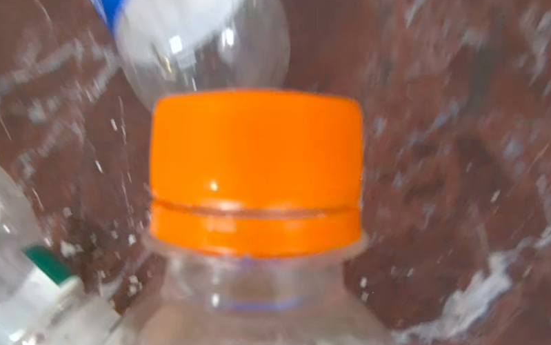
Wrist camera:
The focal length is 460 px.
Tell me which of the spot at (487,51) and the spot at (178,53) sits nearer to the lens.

The spot at (178,53).

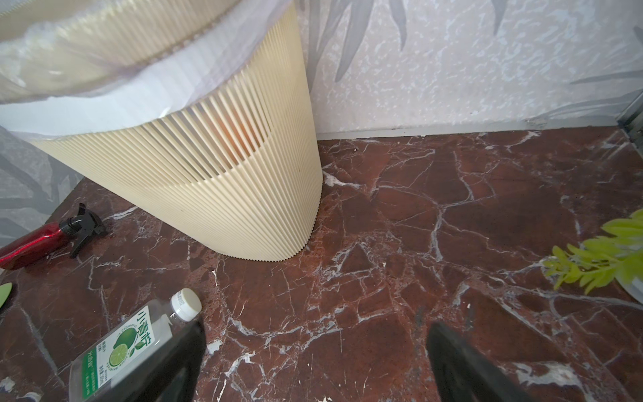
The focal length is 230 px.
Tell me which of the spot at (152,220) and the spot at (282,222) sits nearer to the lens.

The spot at (282,222).

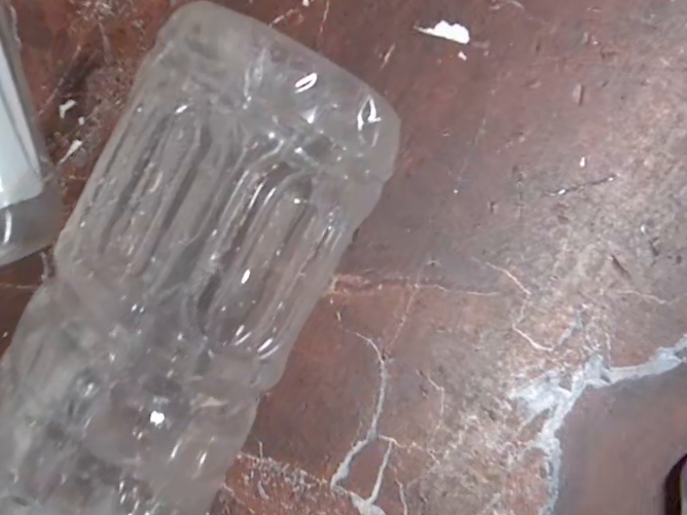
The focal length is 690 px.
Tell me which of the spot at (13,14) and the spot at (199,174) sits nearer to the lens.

The spot at (199,174).

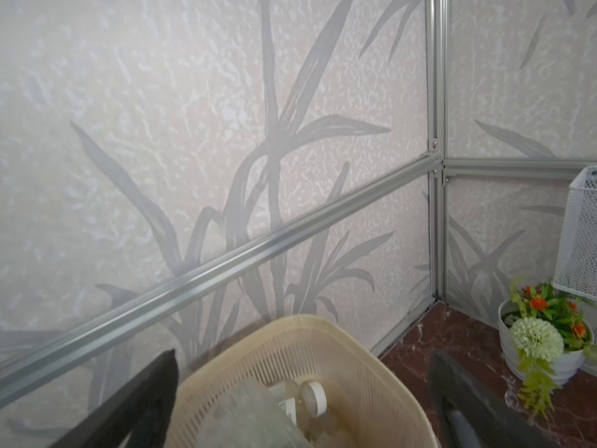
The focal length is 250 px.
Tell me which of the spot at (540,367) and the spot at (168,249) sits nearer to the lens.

The spot at (168,249).

